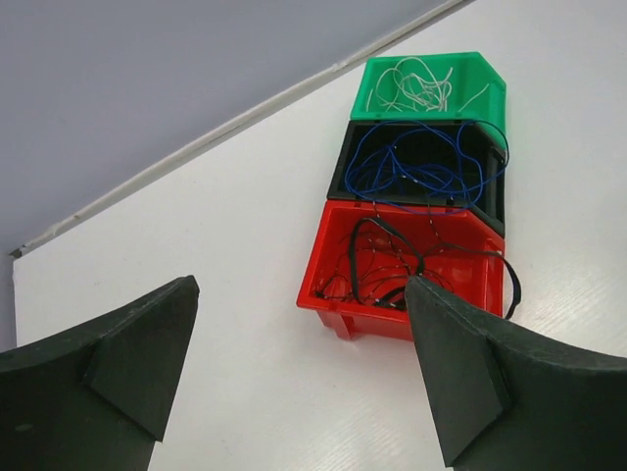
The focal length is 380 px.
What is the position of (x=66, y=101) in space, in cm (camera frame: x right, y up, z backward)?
(-33.9, 18.9, -51.4)

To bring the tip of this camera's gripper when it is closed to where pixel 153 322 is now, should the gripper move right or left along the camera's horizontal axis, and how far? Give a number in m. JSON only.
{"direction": "left", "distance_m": 0.041}

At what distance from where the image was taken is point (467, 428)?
0.092 metres

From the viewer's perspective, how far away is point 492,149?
16.80 inches

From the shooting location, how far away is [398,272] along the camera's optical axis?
41.7 cm

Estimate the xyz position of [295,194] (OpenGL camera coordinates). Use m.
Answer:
(-0.029, 0.063, -0.521)

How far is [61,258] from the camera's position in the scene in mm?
563

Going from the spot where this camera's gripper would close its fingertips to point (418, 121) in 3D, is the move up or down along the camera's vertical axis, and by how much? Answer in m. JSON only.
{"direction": "up", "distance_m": 0.153}

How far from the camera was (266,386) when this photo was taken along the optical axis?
39.1 cm

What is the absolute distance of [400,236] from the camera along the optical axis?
39.5cm

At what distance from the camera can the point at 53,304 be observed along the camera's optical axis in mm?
517

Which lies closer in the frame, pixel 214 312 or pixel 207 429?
pixel 207 429

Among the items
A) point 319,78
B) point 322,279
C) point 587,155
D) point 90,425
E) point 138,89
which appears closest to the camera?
point 90,425

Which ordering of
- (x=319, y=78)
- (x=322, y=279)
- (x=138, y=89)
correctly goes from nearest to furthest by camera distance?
1. (x=322, y=279)
2. (x=138, y=89)
3. (x=319, y=78)

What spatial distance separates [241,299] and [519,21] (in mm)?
611

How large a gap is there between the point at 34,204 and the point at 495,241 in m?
0.656

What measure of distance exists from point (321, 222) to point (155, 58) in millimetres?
356

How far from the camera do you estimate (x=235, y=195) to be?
54.6 centimetres

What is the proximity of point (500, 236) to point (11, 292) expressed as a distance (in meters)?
0.669

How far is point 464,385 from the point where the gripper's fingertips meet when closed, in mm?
73

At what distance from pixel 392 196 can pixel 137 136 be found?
431 millimetres

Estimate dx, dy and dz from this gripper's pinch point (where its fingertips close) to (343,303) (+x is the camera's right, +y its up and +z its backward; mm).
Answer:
(30, -40, -194)

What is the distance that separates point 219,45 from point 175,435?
1.683ft

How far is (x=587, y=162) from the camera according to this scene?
1.452ft

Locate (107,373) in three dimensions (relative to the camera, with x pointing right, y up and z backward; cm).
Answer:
(-4.7, -3.0, -8.5)

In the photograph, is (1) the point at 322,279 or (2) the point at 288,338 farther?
(2) the point at 288,338
